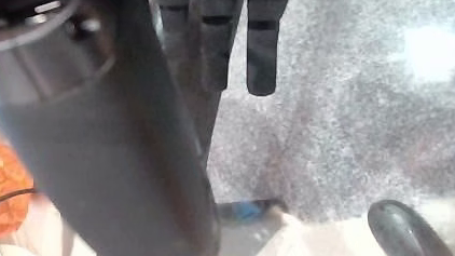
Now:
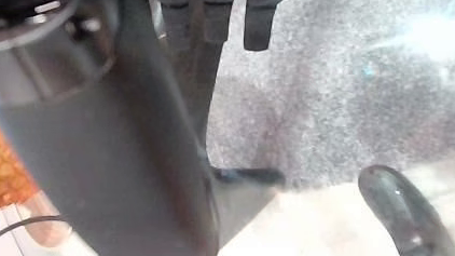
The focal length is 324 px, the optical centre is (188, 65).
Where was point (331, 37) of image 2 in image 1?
[337, 62]
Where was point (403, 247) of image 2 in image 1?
out of view
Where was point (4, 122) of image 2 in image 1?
on the gripper
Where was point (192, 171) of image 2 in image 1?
on the gripper
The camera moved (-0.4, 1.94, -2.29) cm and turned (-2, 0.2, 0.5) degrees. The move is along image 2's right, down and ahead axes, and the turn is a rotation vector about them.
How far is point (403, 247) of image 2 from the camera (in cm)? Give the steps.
In image 1: out of view, so can't triangulate
Depth by eye: about 42.5 cm
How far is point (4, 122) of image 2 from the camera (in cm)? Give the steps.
In image 1: it moves with the camera, so can't triangulate
Depth by eye: about 5.2 cm
